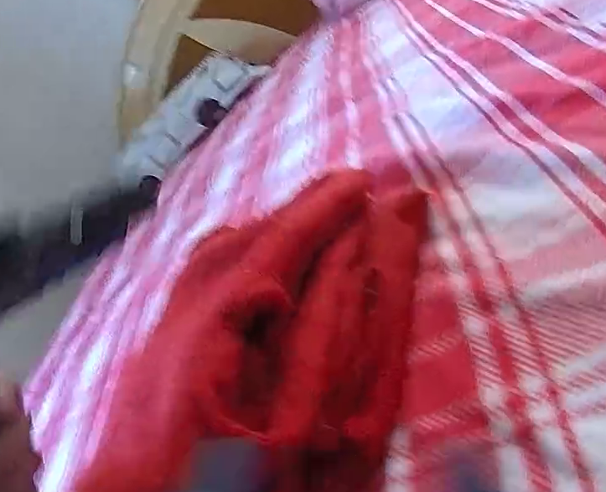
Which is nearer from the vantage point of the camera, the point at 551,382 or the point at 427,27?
the point at 551,382

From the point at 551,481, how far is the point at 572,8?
397mm

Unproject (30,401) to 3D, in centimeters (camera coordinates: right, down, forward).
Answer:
(-49.9, 26.2, 81.1)

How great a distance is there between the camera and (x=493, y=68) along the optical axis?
1.242 ft

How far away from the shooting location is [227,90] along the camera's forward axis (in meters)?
1.39

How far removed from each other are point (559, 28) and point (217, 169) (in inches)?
25.78

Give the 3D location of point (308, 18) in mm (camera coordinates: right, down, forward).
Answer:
(5, -768, 1624)

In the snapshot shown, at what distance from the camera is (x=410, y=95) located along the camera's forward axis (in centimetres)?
45.9

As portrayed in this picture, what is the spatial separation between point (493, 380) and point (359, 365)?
5.3 centimetres

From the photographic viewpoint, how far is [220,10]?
1.63m

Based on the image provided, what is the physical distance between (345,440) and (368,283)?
7.7 centimetres

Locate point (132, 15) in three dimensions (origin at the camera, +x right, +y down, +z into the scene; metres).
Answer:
(-0.635, -0.865, 1.709)

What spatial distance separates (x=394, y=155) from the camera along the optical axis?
0.38 m

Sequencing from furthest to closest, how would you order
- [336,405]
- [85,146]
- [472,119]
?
1. [85,146]
2. [472,119]
3. [336,405]

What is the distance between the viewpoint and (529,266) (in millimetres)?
194

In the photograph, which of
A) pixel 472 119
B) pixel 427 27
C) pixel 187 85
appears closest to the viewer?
pixel 472 119

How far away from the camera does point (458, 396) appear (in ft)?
0.55

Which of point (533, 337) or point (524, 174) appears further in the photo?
point (524, 174)

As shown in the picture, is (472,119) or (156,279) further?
(156,279)

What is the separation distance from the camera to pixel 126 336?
0.56 meters

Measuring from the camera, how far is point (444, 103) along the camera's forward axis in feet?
1.28

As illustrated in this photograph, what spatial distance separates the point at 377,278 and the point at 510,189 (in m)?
0.09

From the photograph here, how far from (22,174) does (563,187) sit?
7.736ft
